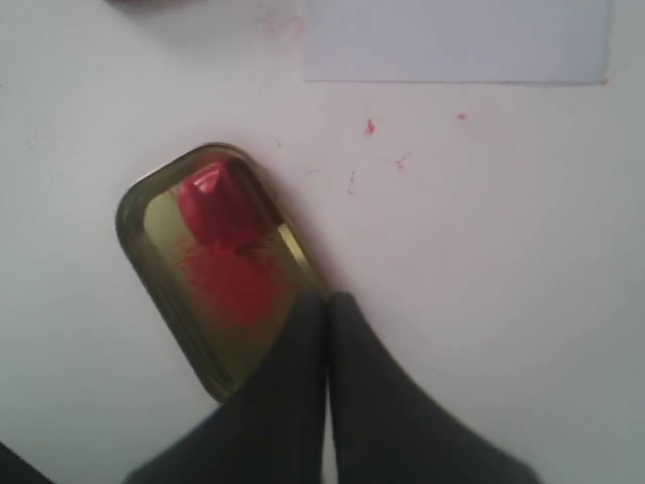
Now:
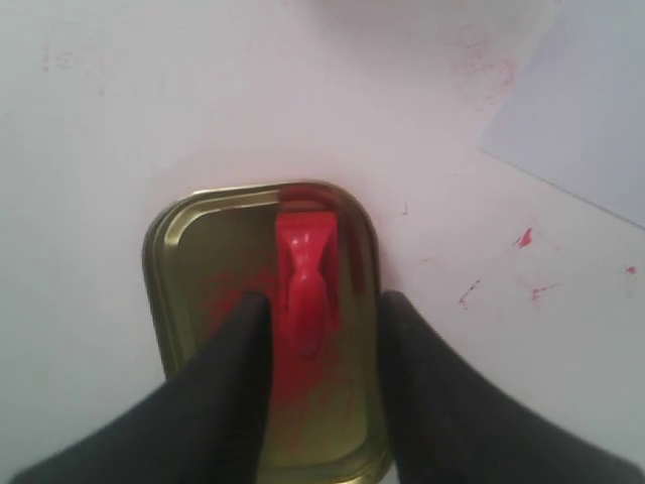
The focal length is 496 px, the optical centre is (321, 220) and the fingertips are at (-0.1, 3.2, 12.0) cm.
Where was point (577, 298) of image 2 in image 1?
[432, 154]
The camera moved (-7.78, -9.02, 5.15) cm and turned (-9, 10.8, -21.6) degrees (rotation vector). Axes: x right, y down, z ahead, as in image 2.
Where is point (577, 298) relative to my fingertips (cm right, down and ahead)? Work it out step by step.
Same point in image 1: (432, 154)
Lens distortion: small
With the camera's turn undone = (432, 154) rotated by (9, -10.8, 21.6) degrees = (371, 106)
Parallax in x = 371 − 577 = -206 px
Pixels from centre = 371 − 321 = 50 px
Depth = (focal length × move right − pixels from centre × move ahead) ÷ parallax = (496 × (-7.78) − 50 × 5.15) ÷ (-206) = (-3858.88 − 257.5) ÷ (-206) = -4116.38 ÷ (-206) = 20.0 cm
Right of the camera = (x − centre x) × depth ÷ focal length = (577 − 321) × 20.0 ÷ 496 = 10.3 cm
Down from the camera = (y − centre y) × depth ÷ focal length = (298 − 220) × 20.0 ÷ 496 = 3.1 cm
Offset = (right, down, depth) − fingertips = (10.3, 3.1, 20.0) − (-0.1, 3.2, 12.0) = (10.4, -0.1, 8.0) cm
Would the fingertips close on that exact spot? no
